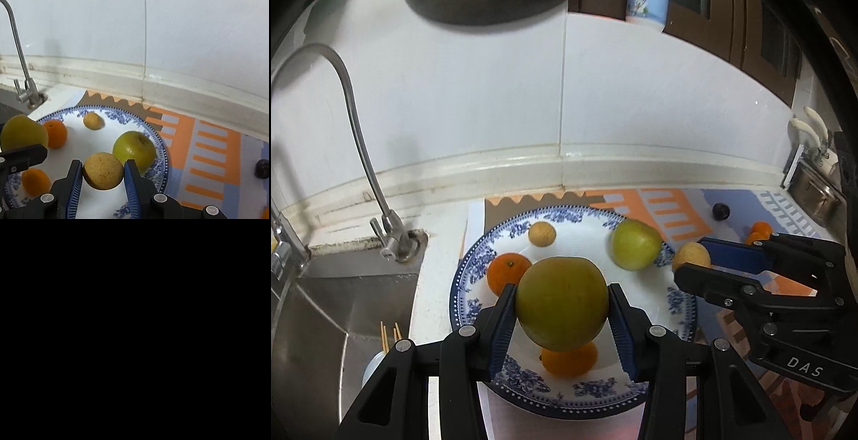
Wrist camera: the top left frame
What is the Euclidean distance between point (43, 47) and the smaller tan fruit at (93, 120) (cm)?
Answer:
I'd say 25.6 centimetres.
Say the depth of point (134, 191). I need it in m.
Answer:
0.083 metres, roughly.
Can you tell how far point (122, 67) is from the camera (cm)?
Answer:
33.3 centimetres, roughly.
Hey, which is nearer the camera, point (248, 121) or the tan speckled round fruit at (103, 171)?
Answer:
The tan speckled round fruit at (103, 171) is nearer.
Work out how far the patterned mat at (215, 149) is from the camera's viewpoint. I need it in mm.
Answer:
That's 240 millimetres.
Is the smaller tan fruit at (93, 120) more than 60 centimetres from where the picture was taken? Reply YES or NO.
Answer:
NO
